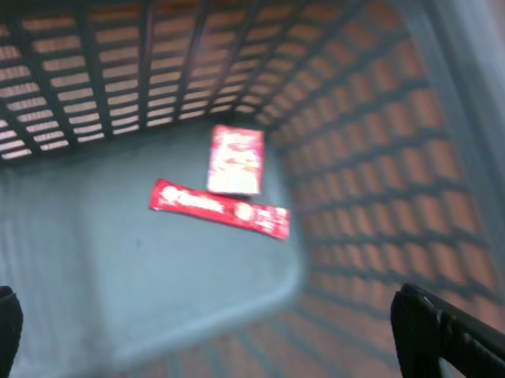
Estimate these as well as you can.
[request] From where this photo was taken, how far away is the red packet at (263, 218), in cm? Leave out the unit.
[reply] 40.4
[request] Is the red packet at (263, 218) sitting left or right of the fingertips?
[reply] right
